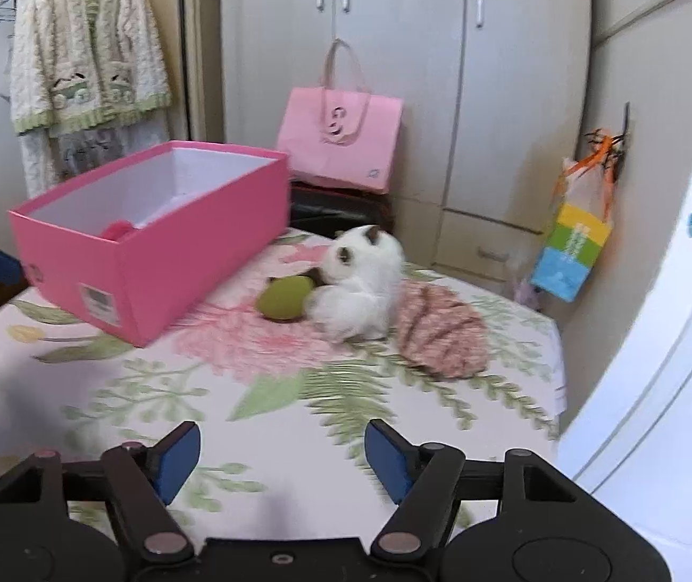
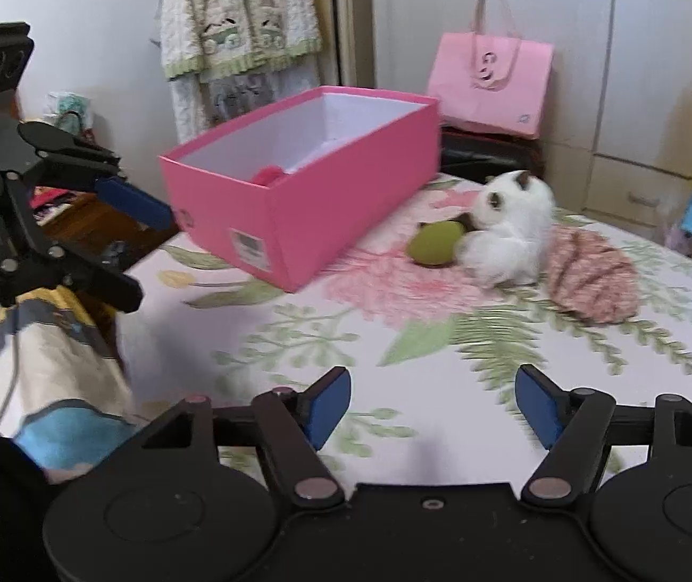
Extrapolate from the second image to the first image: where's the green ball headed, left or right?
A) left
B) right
A)

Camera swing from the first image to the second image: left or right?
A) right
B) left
B)

